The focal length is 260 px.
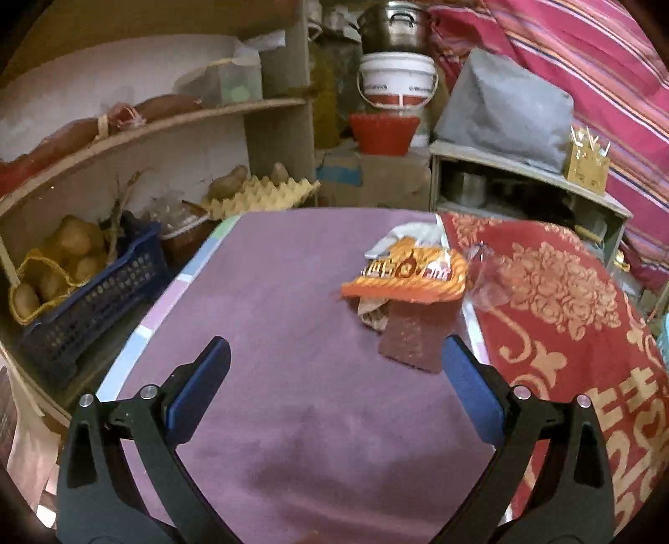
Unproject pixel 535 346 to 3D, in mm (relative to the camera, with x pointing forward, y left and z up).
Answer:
(190, -199, -79)

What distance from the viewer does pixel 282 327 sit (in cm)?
24.1

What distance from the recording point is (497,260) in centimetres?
30.7

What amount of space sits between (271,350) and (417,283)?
13.8cm

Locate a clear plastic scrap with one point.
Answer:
(489,276)

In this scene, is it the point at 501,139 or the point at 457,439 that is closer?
the point at 457,439

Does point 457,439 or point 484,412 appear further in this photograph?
point 457,439

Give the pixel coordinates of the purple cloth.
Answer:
(268, 318)

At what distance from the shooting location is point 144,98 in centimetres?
39.5

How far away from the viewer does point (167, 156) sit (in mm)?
537

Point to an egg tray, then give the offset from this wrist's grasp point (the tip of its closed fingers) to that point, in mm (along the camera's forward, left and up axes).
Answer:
(259,197), offset (541, 204, 224)

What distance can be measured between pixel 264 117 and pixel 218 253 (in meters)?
0.578

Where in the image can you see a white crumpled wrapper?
(420, 231)

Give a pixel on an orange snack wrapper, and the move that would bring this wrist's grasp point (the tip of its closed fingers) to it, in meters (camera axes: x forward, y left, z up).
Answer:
[408, 272], offset (0.057, -0.055, 0.030)

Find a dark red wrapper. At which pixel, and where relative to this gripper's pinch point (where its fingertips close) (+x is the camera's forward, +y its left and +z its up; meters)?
(414,335), offset (0.062, -0.063, -0.019)

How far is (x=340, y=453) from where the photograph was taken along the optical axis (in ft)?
0.463

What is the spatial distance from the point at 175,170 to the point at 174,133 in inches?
4.15

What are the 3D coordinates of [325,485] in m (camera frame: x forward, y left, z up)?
(0.122, 0.006, -0.141)

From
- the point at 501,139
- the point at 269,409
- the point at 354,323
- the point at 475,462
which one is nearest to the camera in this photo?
the point at 475,462

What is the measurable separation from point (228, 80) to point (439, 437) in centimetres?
69.4

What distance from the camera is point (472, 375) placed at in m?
0.077

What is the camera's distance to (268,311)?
258mm

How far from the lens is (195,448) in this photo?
137mm
